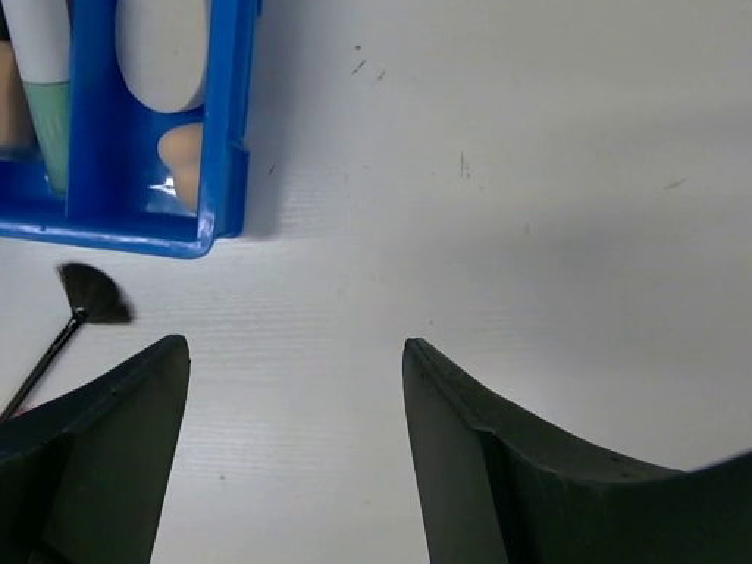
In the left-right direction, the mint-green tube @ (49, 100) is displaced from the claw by 6 in left.
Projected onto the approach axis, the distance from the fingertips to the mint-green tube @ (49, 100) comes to 8 in.
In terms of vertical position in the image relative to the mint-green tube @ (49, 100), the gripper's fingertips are further down.
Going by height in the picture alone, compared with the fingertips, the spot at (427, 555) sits lower.
